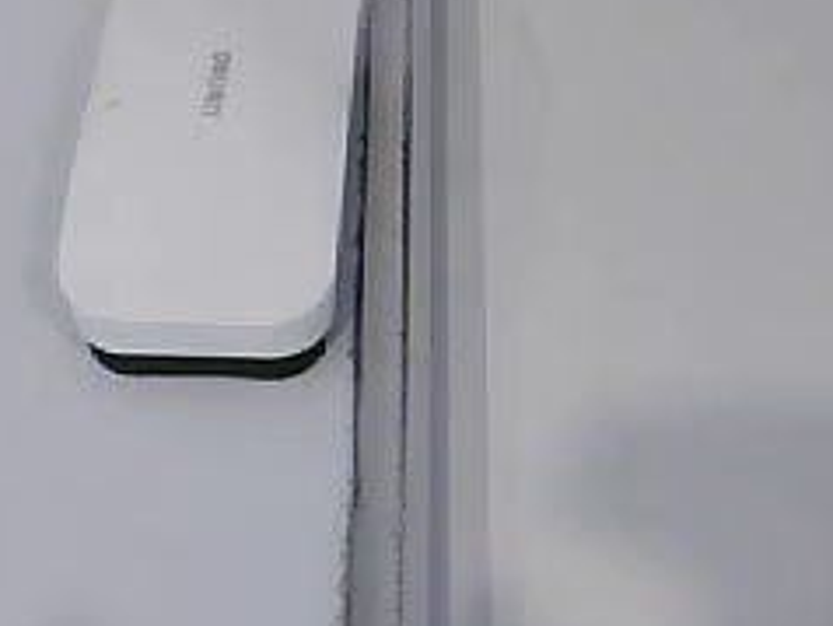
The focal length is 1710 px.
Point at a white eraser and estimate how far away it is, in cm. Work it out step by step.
Position in the image: (197, 246)
Edge pixels: (79, 146), (347, 173)
Size in the image = √((347 − 79)² + (173 − 146)²) = 269 px
True size ≈ 6.1 cm
Depth = focal length × true size ÷ size in the image = 1710 × 6.1 ÷ 269 = 38.8 cm
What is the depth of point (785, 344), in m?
0.400
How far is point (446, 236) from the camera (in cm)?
42.1
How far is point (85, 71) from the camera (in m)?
0.450
